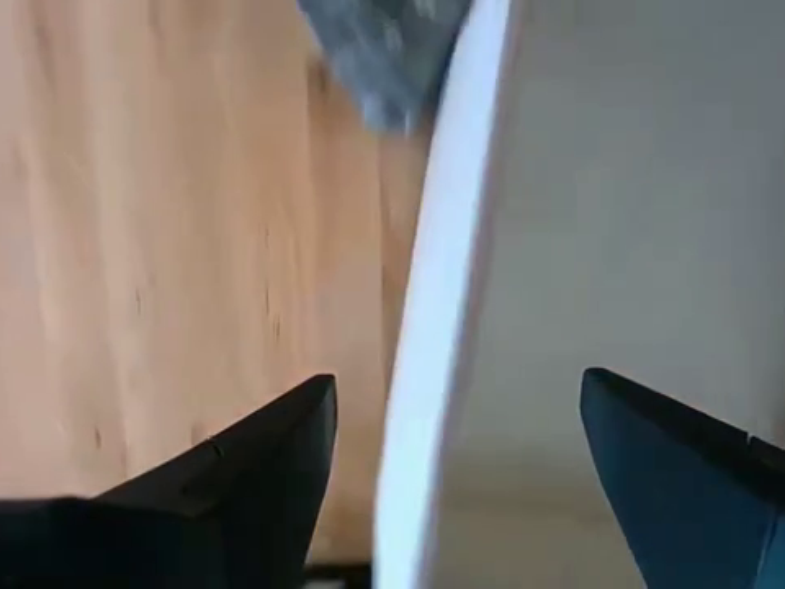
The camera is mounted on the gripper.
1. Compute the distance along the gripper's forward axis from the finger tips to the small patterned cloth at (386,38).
0.231 m
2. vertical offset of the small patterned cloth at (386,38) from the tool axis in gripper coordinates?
up: 0.092 m
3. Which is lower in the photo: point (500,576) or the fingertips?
point (500,576)
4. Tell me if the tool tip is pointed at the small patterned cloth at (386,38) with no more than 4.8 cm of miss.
no
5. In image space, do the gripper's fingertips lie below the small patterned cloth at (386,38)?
yes
